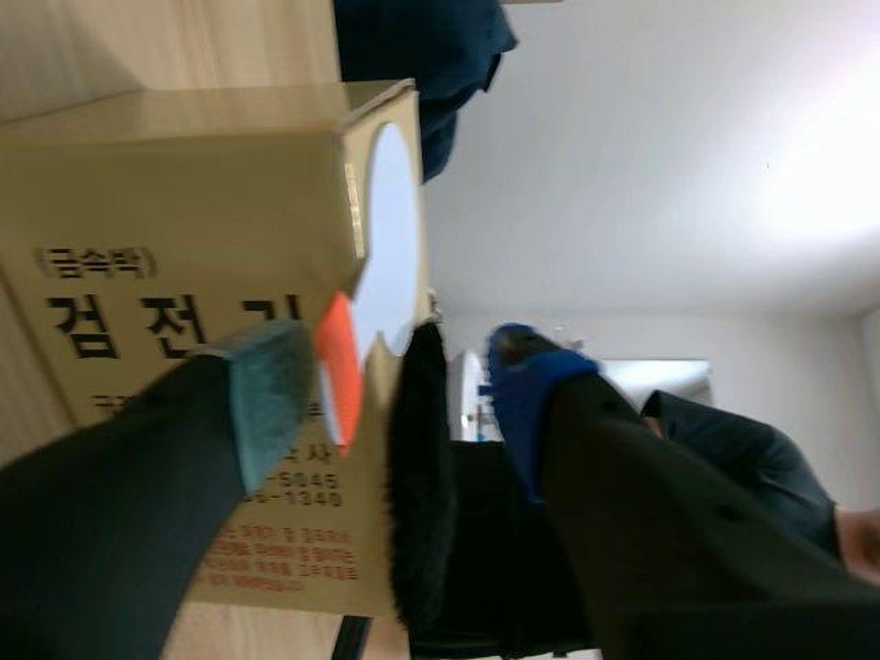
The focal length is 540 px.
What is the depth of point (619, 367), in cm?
249.8
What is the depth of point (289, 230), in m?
0.13
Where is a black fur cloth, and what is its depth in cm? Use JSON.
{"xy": [422, 502], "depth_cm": 17.6}
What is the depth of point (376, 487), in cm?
16.6
